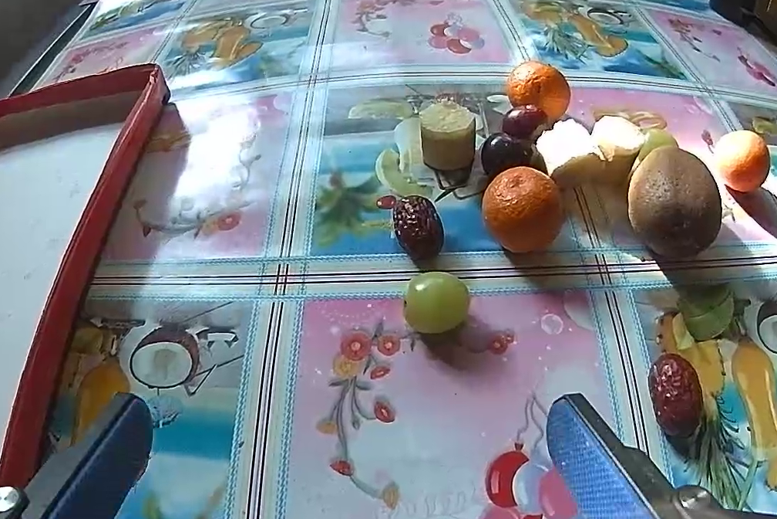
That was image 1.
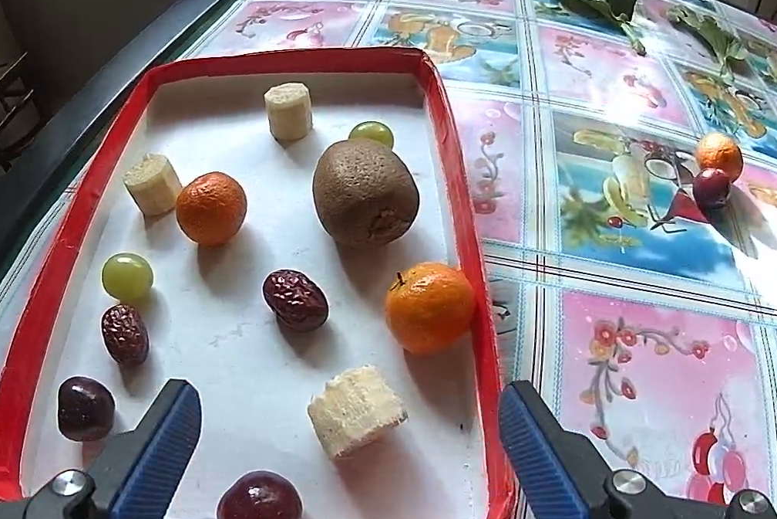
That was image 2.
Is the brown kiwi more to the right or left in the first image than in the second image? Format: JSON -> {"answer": "right"}
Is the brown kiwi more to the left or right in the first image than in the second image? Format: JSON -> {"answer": "right"}
